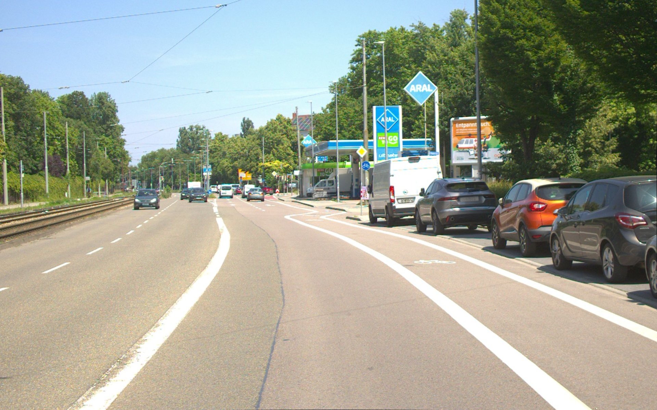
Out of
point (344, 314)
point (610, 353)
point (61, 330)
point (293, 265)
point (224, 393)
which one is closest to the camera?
point (224, 393)

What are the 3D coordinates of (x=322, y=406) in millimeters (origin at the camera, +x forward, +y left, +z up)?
(8045, 29, -1402)

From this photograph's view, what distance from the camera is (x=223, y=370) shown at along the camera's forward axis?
31.3 ft

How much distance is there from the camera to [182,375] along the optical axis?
30.4 ft

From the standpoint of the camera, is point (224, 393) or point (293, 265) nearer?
point (224, 393)

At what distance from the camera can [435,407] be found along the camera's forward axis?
815cm

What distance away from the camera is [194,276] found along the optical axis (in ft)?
62.5

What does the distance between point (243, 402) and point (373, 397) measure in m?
0.95

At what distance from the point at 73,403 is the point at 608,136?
5003 centimetres

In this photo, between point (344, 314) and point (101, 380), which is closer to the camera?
point (101, 380)

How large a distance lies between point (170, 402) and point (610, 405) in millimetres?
3130

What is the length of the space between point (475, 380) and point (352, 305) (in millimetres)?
5646

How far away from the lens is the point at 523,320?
13.5 m

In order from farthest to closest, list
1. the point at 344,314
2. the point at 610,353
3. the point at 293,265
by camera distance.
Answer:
the point at 293,265, the point at 344,314, the point at 610,353

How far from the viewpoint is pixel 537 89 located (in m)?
37.7

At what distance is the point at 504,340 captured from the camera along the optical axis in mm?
11644

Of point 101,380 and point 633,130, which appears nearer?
point 101,380

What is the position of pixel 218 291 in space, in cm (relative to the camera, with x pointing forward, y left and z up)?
(1614, 148, -125)

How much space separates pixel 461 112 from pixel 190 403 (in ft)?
212

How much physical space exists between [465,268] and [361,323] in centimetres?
908

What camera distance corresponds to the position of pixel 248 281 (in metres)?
18.3

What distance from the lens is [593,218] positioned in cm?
1896

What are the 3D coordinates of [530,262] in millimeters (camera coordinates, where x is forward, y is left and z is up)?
(23286, -4060, -1225)
